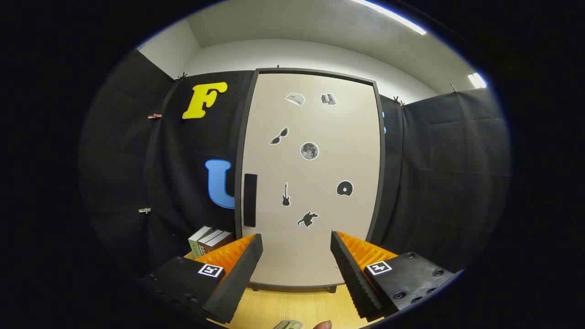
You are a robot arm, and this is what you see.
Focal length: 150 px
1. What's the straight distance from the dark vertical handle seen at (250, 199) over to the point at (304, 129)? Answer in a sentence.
The vector from the dark vertical handle seen at (250, 199) to the point at (304, 129) has a length of 24.1cm.
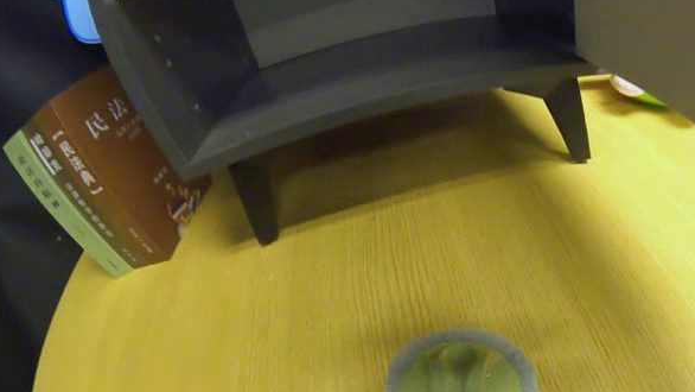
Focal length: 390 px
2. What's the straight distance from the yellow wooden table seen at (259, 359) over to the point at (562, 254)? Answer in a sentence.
The vector from the yellow wooden table seen at (259, 359) to the point at (562, 254) has a length of 21.0cm.
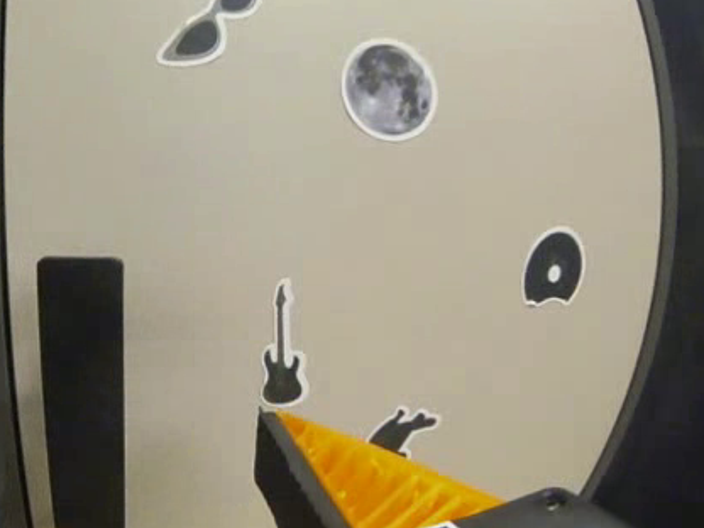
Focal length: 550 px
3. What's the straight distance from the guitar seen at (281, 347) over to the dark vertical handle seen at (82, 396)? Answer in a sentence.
The vector from the guitar seen at (281, 347) to the dark vertical handle seen at (82, 396) has a length of 8.6cm.
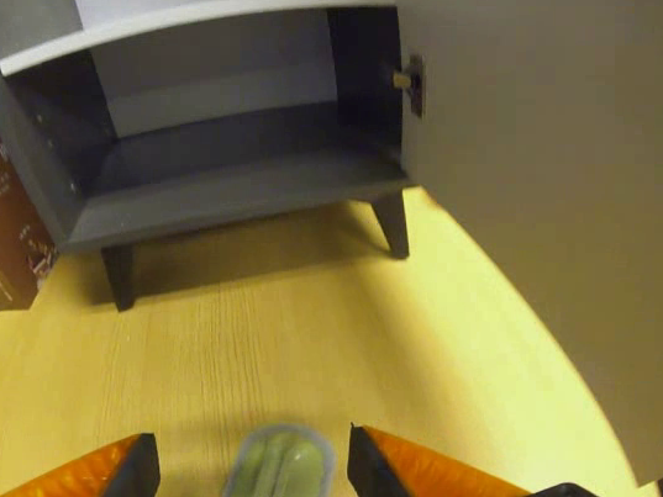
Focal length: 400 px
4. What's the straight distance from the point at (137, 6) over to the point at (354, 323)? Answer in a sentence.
The vector from the point at (137, 6) to the point at (354, 323) has a length of 39.6cm.
